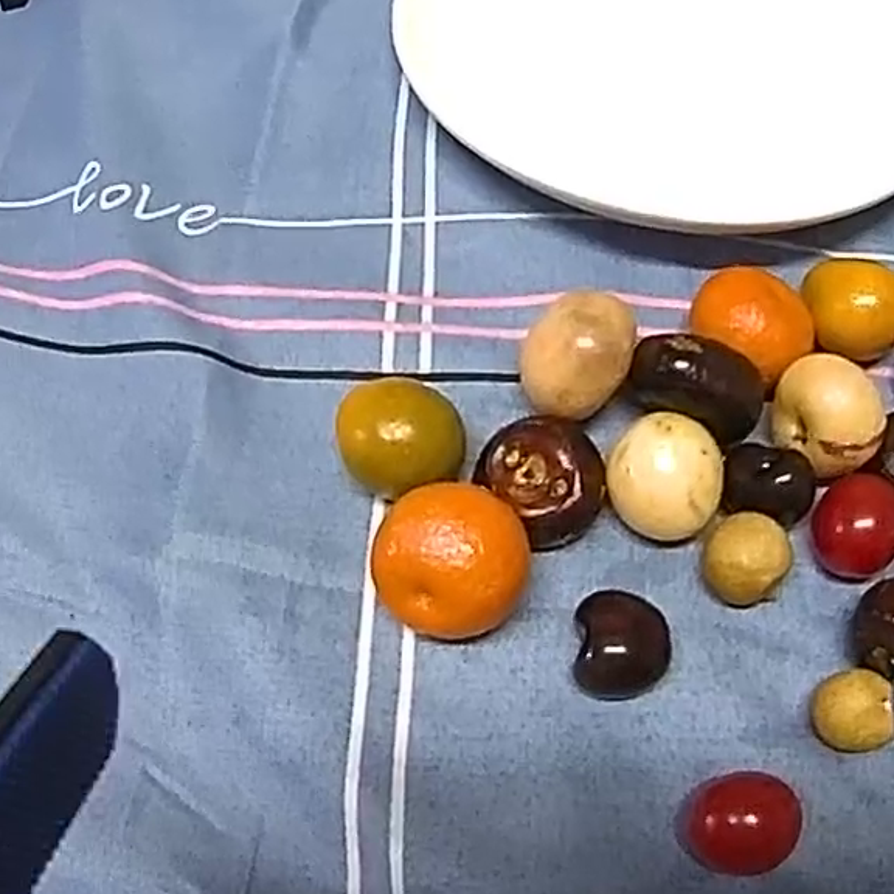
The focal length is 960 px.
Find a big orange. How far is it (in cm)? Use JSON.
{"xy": [446, 551], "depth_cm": 26.1}
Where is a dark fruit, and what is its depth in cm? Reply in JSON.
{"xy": [542, 466], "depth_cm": 29.5}
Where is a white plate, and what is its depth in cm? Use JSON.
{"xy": [679, 53], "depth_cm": 42.2}
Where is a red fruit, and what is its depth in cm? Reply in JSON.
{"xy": [860, 523], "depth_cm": 27.8}
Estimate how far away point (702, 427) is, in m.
0.294
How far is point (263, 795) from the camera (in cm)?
25.4
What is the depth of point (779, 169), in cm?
38.2
